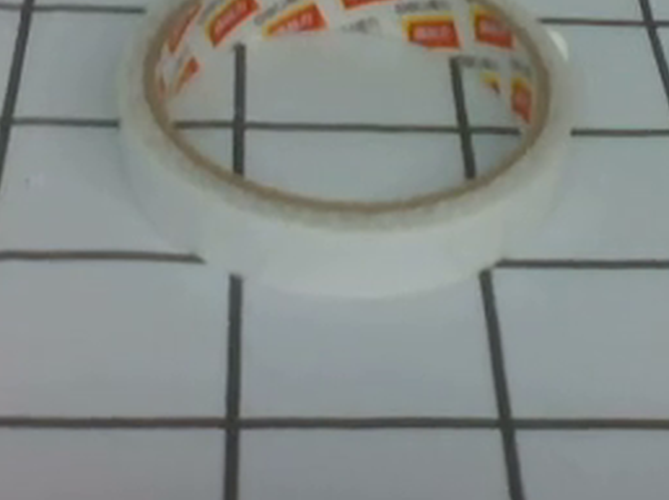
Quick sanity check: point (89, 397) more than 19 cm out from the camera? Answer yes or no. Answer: Yes.
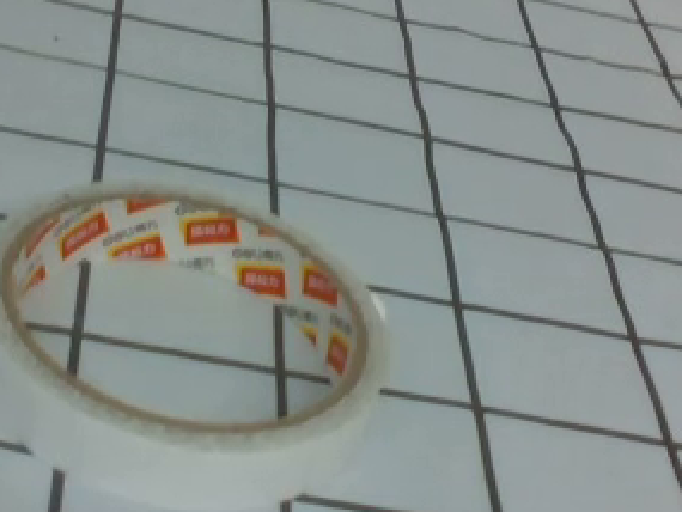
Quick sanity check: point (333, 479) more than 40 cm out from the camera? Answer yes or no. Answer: No.
